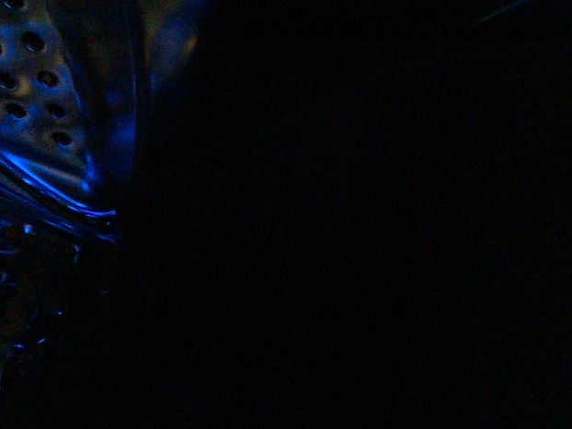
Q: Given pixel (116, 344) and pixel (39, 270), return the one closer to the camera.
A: pixel (116, 344)
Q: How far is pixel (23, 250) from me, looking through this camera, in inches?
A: 7.6
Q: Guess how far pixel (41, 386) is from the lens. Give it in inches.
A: 2.4
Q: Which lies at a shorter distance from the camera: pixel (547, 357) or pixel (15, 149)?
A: pixel (547, 357)
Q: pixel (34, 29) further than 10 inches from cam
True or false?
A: False
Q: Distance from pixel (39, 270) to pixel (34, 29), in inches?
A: 4.6
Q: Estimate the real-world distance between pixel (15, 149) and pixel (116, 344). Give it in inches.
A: 6.6
